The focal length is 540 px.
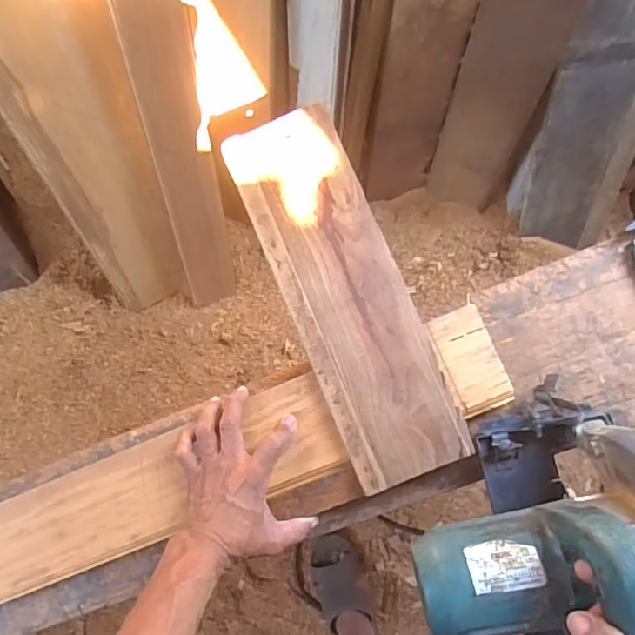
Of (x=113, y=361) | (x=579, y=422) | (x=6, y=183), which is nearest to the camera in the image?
(x=579, y=422)

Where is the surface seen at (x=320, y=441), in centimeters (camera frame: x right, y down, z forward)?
(0.3, 12.9, 54.9)

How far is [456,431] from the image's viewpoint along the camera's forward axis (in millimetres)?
528

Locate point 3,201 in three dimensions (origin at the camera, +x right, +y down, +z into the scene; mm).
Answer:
(-523, -192, 893)

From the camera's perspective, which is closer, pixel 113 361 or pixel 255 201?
pixel 255 201

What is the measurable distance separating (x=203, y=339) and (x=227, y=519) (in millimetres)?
563

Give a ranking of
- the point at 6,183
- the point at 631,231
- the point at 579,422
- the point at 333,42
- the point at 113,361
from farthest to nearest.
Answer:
the point at 113,361, the point at 6,183, the point at 333,42, the point at 631,231, the point at 579,422

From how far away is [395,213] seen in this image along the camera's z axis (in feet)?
3.538

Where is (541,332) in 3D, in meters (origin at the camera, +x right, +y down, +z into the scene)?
(0.231, 0.018, 0.576)

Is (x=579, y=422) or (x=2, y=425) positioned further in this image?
(x=2, y=425)

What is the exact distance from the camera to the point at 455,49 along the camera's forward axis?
773 mm

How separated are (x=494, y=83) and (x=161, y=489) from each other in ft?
2.302

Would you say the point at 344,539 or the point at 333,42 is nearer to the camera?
the point at 333,42

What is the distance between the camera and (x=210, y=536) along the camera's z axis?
0.474 meters

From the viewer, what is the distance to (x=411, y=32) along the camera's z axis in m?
0.747

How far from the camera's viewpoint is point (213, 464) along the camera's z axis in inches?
20.68

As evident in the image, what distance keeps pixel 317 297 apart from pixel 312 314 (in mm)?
20

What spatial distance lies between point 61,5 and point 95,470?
1.687ft

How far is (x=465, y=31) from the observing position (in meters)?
0.750

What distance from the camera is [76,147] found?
72.9cm

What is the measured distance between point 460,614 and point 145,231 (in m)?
0.743

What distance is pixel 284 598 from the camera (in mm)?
1143

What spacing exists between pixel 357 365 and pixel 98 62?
0.491 m
